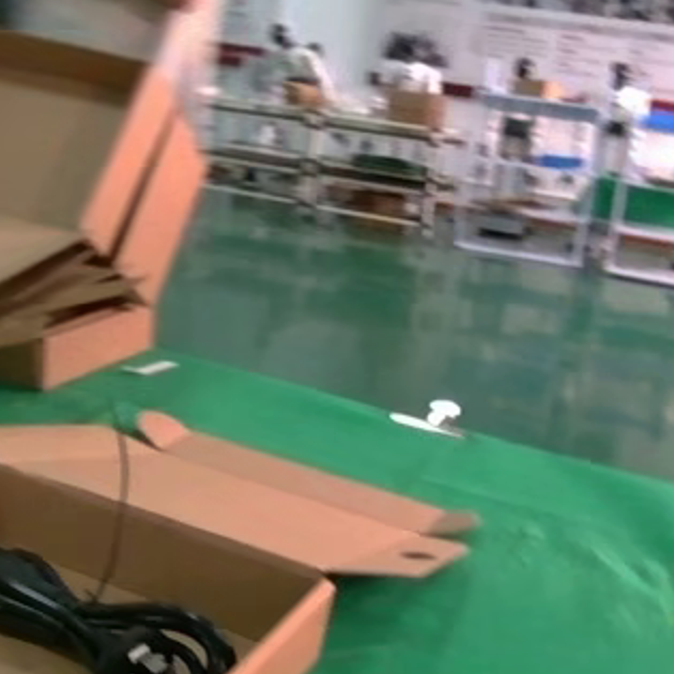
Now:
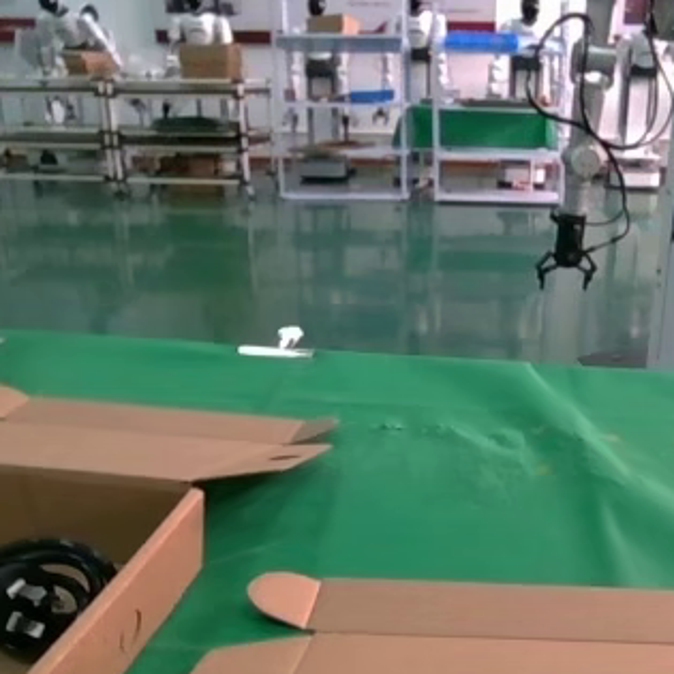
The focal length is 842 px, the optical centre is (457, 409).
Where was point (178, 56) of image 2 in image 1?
[386, 99]
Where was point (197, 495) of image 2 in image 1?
[328, 589]
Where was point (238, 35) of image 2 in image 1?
[445, 86]
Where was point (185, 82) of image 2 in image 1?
[387, 124]
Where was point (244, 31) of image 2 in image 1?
[451, 83]
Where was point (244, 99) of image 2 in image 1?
[439, 147]
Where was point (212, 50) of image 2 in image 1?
[418, 97]
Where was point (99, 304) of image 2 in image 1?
[267, 320]
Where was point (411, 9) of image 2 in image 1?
[615, 83]
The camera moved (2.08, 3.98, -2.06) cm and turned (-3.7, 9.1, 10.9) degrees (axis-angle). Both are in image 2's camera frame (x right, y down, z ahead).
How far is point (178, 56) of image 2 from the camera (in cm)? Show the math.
In image 1: (386, 99)
Lens distortion: small
Without the rotation = (386, 99) rotated by (3.7, -9.1, -10.9) degrees = (178, 58)
Shift in y = 58 - 56 = 2 px, too small to triangulate
Estimated depth: about 587.0 cm
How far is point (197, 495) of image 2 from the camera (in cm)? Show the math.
In image 1: (328, 589)
Lens distortion: small
Without the rotation = (328, 589) rotated by (3.7, -9.1, -10.9) degrees = (223, 573)
Shift in y = 573 - 495 = 78 px
Pixels from centre = 573 - 409 = 164 px
Depth = (focal length * move down - pixels from centre * move ahead) / shift = (842 * 3.98 - 164 * (-2.06)) / 78 = (3351.16 - (-337.84)) / 78 = 3689 / 78 = 47.3 cm
